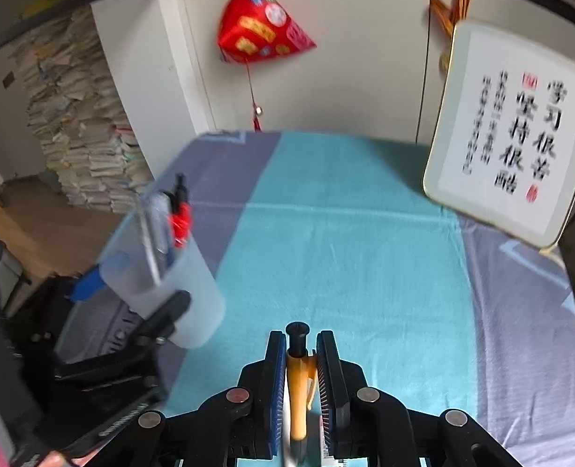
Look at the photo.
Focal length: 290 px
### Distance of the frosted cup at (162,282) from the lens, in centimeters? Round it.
17

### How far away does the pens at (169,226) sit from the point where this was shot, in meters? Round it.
0.16

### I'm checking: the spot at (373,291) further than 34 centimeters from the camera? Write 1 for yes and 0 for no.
0

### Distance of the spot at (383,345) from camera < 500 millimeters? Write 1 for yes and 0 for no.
1

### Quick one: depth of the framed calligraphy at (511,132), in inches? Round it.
9

